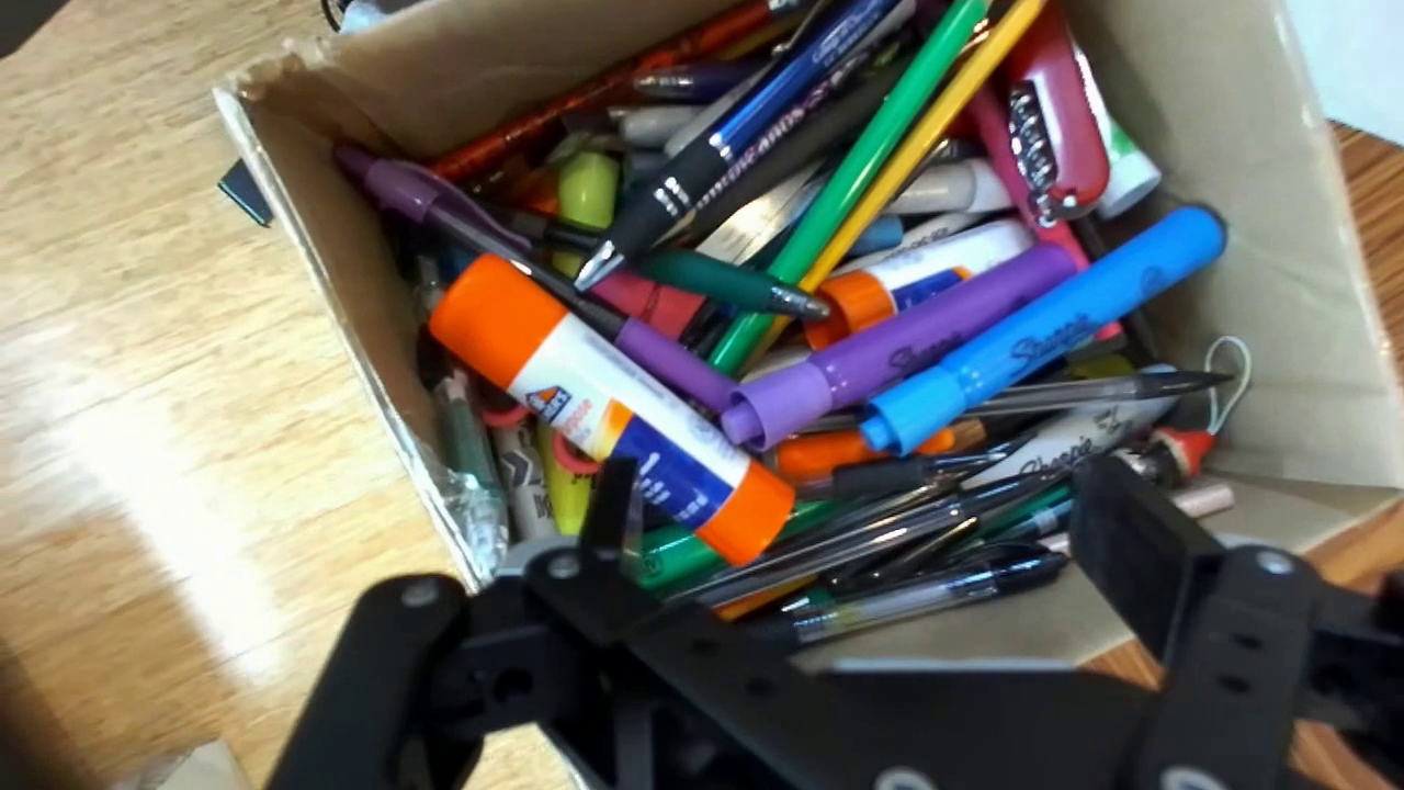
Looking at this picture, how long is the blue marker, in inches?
4.8

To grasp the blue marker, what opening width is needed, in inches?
0.7

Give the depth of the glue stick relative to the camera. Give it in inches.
8.0

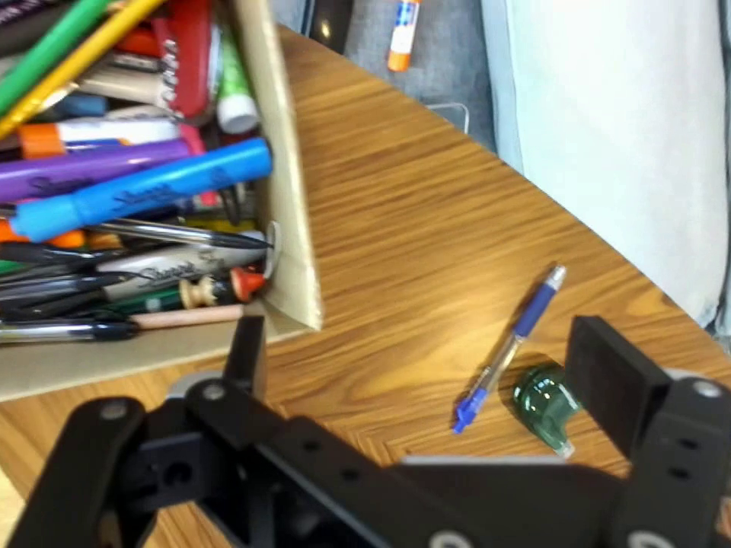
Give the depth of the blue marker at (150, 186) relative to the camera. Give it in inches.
10.2

